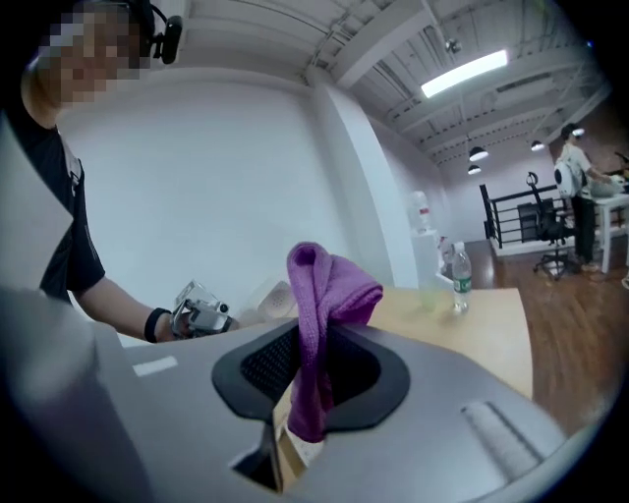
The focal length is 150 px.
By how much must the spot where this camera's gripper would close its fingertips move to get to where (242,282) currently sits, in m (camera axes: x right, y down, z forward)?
(-0.396, 0.133, 0.648)

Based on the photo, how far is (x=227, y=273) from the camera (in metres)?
0.720

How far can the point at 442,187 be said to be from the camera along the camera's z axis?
402.3 cm

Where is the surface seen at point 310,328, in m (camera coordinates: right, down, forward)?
(-0.004, 0.050, 0.086)

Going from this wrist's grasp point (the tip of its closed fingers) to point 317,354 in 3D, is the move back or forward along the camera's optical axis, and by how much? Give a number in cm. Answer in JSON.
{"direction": "back", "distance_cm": 2.0}

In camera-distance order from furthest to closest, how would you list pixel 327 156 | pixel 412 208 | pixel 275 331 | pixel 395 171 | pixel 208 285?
pixel 395 171, pixel 412 208, pixel 327 156, pixel 208 285, pixel 275 331

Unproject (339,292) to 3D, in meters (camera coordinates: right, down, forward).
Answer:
(0.017, 0.030, 0.100)

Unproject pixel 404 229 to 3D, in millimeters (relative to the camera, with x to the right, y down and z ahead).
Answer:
(874, -189, 1327)

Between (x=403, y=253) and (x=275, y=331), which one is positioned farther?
(x=403, y=253)

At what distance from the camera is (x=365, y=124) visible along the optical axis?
4.136 feet

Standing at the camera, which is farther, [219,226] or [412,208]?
[412,208]

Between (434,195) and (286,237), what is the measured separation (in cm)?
446.0

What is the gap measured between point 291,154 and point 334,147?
17.46 inches

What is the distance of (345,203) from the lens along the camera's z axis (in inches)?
50.36

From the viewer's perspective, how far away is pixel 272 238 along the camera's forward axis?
885 millimetres

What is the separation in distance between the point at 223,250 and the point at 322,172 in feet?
3.215

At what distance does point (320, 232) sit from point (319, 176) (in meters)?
0.487

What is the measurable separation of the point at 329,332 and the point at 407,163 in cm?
371.9

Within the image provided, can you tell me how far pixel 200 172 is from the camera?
2.230 feet

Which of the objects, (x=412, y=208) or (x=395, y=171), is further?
(x=395, y=171)

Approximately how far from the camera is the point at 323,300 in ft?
0.316

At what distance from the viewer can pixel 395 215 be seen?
125.5cm

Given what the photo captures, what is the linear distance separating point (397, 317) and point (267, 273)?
27.43 inches

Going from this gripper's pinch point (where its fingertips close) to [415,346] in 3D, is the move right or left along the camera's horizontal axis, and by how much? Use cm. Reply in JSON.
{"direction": "right", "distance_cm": 5.6}

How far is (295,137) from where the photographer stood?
107.7 centimetres

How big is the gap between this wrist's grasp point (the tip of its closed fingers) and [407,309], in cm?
59.3

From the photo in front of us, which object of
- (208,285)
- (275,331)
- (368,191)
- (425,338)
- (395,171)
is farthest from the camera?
(395,171)
